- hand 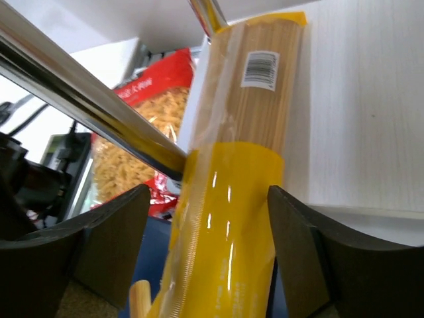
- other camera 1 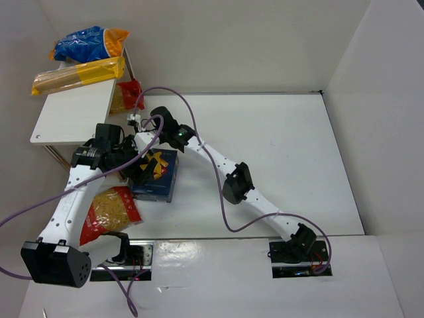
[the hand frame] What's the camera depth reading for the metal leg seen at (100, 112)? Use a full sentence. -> The metal leg seen at (100, 112) has a depth from the camera of 13.6 centimetres.
